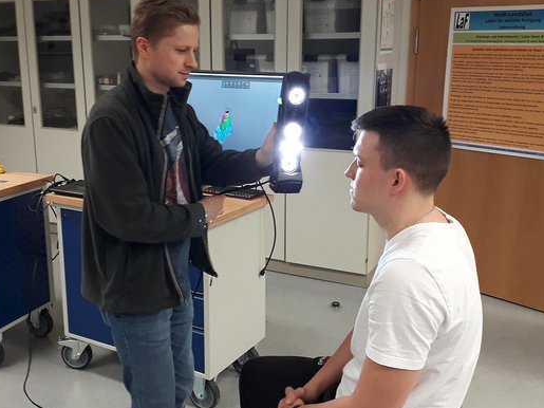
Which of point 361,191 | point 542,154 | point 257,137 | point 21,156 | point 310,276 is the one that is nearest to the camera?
point 361,191

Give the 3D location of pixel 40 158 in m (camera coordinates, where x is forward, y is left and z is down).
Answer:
(4.28, 1.65, -0.33)

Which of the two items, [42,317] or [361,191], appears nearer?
[361,191]

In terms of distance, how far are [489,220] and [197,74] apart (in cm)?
186

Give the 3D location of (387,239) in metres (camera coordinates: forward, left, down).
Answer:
(1.23, -0.24, 0.07)

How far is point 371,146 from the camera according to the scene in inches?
46.2

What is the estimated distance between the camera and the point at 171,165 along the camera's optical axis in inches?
59.2

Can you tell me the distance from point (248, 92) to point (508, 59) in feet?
5.26

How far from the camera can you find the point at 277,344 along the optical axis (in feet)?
8.93

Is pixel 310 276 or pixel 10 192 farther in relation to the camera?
pixel 310 276

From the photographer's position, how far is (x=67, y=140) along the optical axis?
4.15 meters

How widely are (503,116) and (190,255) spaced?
204 cm

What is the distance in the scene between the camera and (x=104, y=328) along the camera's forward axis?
2.33 m

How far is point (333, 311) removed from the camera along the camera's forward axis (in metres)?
3.08

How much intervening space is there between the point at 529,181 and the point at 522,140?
0.70 ft

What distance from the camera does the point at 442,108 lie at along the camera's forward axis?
3.22 m

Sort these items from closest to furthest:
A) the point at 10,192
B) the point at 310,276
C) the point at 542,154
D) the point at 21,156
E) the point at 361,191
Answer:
the point at 361,191, the point at 10,192, the point at 542,154, the point at 310,276, the point at 21,156

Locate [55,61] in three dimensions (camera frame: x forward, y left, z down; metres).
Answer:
(4.18, 1.51, -0.99)

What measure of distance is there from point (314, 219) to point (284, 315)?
65 centimetres

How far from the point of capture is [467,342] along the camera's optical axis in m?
1.11

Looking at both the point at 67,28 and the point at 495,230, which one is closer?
the point at 495,230

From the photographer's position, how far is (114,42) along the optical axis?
4047 millimetres

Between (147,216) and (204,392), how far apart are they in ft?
3.58
